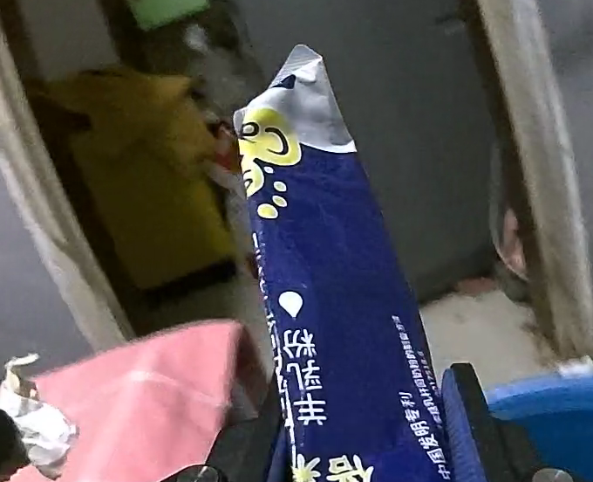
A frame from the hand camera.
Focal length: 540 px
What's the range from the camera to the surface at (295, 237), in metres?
From the lens, the surface at (295, 237) is about 0.122 metres away.
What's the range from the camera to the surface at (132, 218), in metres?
From the lens, the surface at (132, 218) is about 1.676 metres away.
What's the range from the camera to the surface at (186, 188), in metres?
From the lens, the surface at (186, 188) is about 1.641 metres away.
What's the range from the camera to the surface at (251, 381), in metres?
From the lens, the surface at (251, 381) is about 0.419 metres away.
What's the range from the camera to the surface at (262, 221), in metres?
From the lens, the surface at (262, 221) is about 0.125 metres away.
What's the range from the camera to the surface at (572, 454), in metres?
From the lens, the surface at (572, 454) is about 0.306 metres away.
